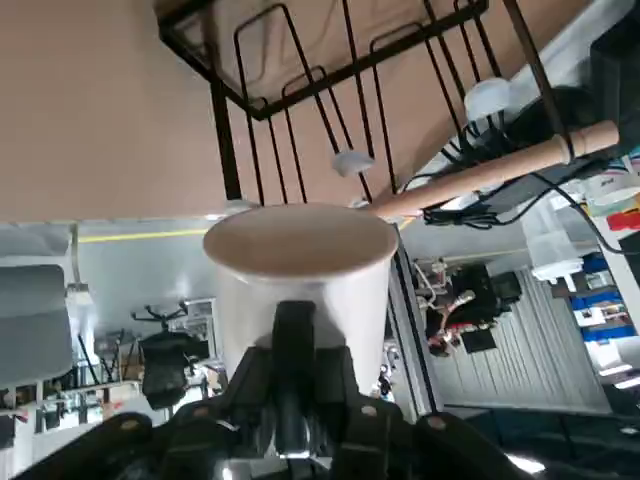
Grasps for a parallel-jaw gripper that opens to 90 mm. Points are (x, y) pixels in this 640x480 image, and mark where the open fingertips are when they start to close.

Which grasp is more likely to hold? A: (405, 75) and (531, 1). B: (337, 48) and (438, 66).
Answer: A

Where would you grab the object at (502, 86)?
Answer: [[425, 75], [515, 25]]

